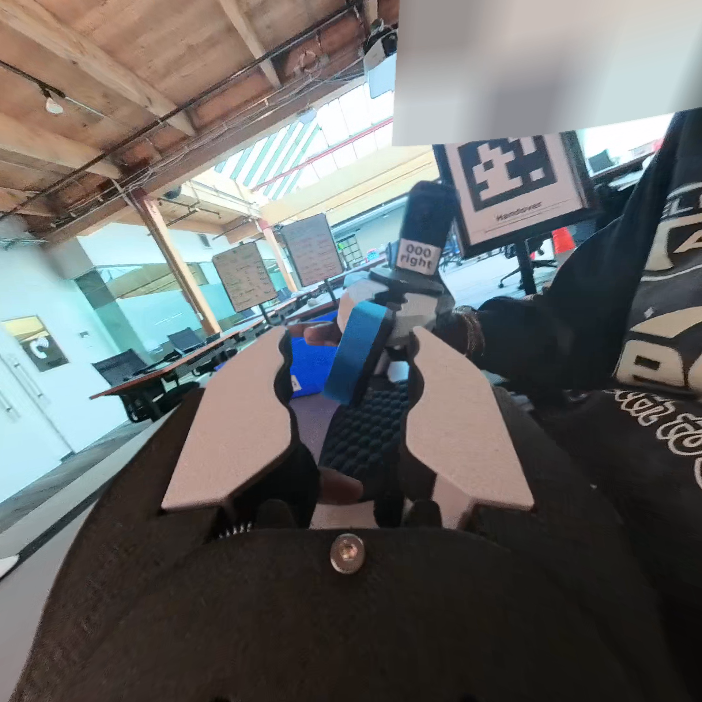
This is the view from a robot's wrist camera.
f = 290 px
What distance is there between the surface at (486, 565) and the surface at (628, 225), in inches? 14.6
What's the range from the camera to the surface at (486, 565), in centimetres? 4.8
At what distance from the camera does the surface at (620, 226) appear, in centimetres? 29.6
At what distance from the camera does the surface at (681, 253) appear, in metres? 0.217
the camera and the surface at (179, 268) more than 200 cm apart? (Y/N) Y.
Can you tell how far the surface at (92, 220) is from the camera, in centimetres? 438.4
